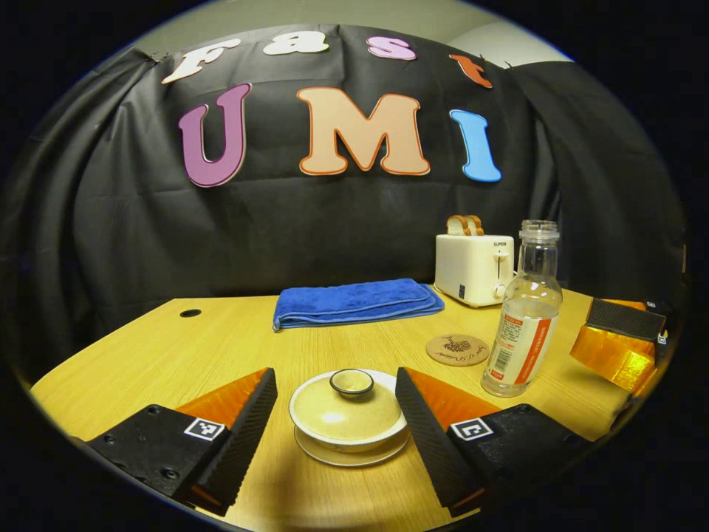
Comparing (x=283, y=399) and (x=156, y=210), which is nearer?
(x=283, y=399)

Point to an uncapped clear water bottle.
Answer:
(524, 318)

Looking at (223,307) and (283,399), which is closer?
(283,399)

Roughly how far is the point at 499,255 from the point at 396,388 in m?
0.373

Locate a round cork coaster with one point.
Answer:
(457, 349)

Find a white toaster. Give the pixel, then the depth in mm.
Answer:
[474, 267], 425 mm

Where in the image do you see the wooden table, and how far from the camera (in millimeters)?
(197,347), 293 millimeters

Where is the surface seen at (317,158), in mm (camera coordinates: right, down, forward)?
(-85, -302, 523)

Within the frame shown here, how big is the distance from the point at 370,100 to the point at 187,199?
0.594 m

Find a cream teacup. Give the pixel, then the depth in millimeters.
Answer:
(348, 421), 106 millimeters

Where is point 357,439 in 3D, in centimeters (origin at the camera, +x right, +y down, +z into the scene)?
(0.4, 10.5, 9.4)

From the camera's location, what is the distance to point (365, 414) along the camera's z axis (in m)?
0.111

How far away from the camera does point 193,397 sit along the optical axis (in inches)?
6.88

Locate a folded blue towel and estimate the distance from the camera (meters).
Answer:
(355,301), 0.489 meters

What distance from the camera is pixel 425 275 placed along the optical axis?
645 millimetres

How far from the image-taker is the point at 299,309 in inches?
17.26

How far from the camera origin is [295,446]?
133 millimetres

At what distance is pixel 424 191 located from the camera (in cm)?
58.8

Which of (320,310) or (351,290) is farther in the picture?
(351,290)

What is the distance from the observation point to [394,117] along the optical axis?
0.526 metres

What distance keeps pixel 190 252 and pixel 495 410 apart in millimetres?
700

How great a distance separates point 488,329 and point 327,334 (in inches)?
10.62

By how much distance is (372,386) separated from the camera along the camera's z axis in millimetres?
124
